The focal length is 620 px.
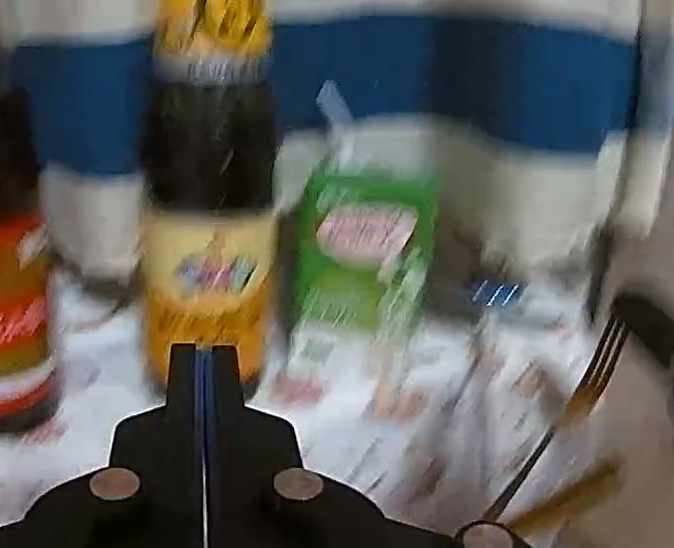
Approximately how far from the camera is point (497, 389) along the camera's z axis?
368mm

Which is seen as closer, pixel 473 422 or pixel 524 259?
pixel 524 259

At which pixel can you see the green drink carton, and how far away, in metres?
(361, 257), 0.307 metres

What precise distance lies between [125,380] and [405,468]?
17.3cm

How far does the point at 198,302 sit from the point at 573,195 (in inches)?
7.14

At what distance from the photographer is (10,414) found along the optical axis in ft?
0.779

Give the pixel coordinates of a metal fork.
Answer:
(570,414)

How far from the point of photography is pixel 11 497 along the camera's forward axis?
0.714ft

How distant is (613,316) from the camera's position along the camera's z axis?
216 millimetres

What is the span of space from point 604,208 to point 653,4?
0.428 ft

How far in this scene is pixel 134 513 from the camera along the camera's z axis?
0.242 ft

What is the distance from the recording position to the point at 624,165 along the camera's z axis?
1.177ft

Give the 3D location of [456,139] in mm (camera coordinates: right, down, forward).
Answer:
(68, -72, 332)

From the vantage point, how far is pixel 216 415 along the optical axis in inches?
3.94

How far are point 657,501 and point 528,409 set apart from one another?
0.130 meters

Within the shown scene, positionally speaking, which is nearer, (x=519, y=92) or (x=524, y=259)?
(x=519, y=92)

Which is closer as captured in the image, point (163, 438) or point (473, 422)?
point (163, 438)

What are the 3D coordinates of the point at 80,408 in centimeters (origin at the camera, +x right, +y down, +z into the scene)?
(-12.3, 6.9, 27.7)

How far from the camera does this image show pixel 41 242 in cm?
22.9
